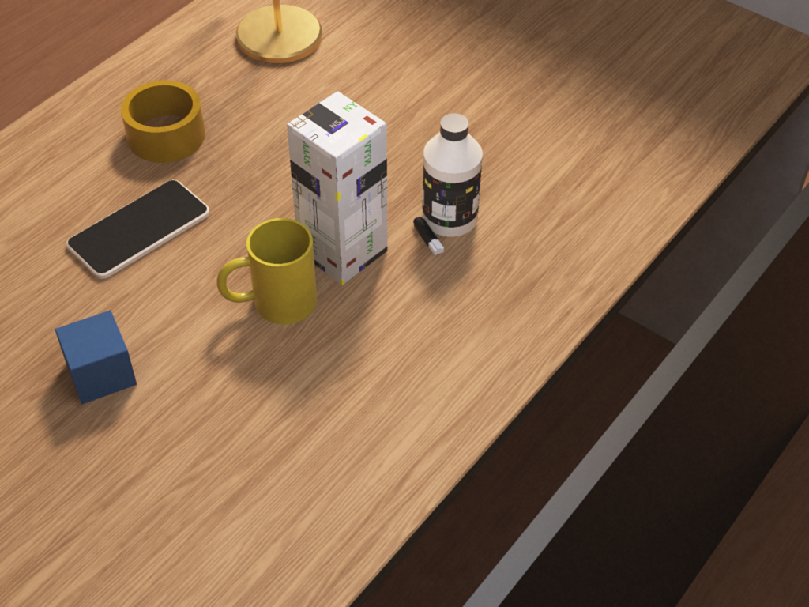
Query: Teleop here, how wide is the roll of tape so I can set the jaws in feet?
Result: 0.3
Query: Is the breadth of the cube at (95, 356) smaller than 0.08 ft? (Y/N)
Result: N
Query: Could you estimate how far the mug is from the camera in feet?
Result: 4.1
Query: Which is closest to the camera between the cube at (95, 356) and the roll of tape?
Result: cube
